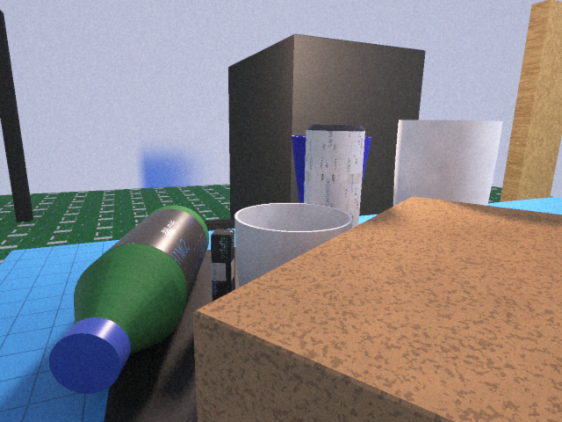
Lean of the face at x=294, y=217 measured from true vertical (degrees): 1°
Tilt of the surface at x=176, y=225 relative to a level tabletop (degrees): 26°
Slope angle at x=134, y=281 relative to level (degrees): 36°
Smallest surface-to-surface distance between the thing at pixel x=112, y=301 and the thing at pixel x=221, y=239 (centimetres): 1.1 cm
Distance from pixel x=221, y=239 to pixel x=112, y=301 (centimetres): 9.0 cm
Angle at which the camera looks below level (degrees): 13°
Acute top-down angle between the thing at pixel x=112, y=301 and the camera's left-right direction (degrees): 86°
